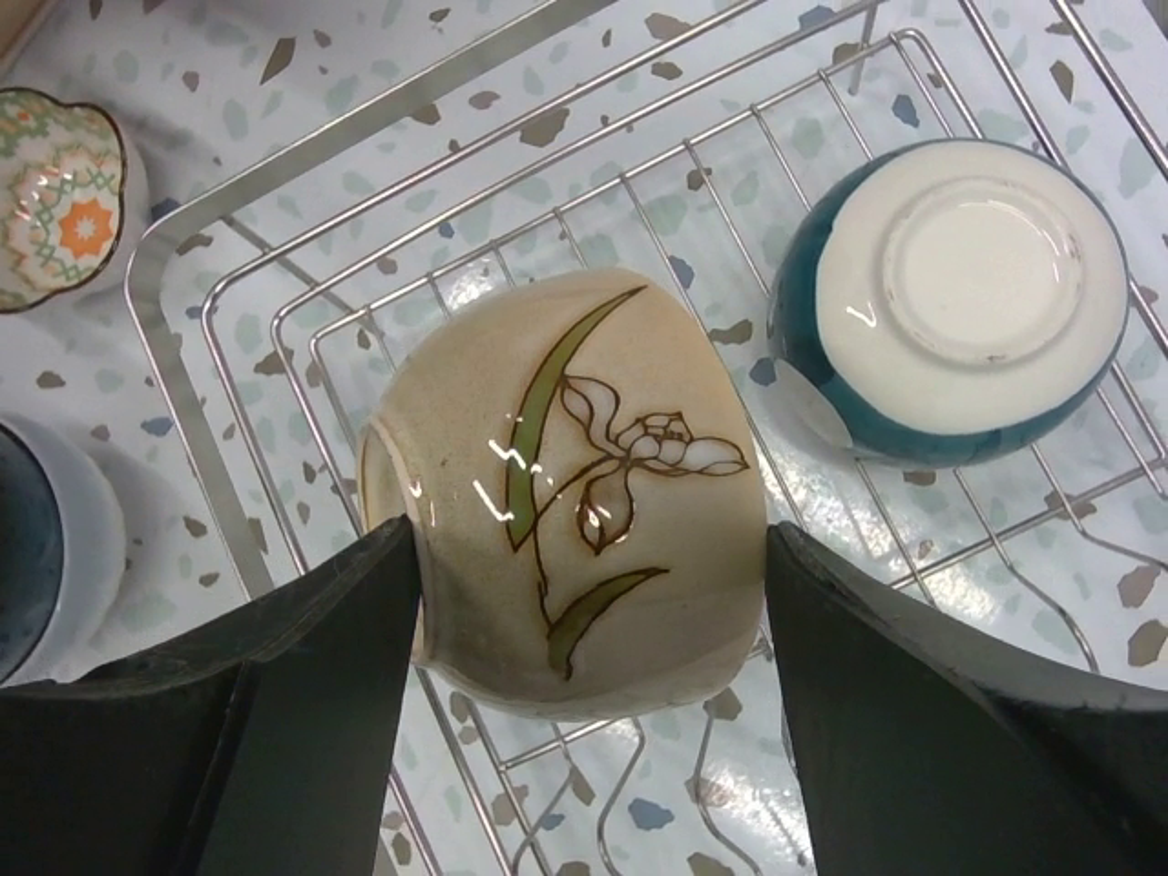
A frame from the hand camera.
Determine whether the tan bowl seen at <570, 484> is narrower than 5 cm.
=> No.
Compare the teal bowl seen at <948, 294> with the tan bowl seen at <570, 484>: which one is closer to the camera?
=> The tan bowl.
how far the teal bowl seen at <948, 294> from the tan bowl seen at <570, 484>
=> 5.6 in.
